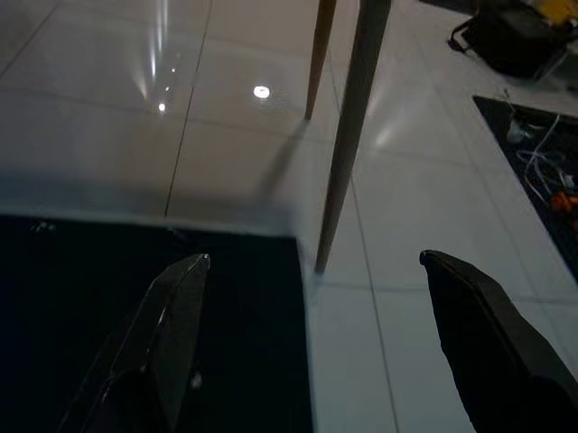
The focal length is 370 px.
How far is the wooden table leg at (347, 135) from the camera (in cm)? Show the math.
Physical size ~ 4.2 cm
Edges: (336, 133), (359, 137)
Size in pixels = sqrt((359 - 336)**2 + (137 - 133)**2) = 23 px
Distance = focal length * physical size / size in pixels = 370 * 4.2 / 23 = 67.6 cm
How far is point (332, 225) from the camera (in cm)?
82.8
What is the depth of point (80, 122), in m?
1.049
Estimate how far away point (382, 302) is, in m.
0.933
